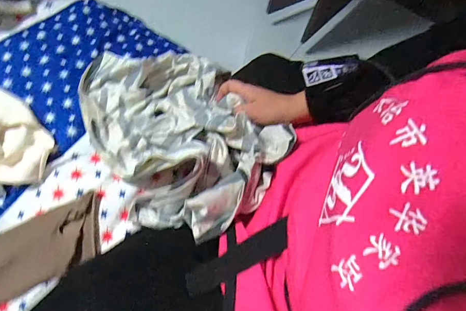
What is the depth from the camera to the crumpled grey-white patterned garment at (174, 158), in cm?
50.5
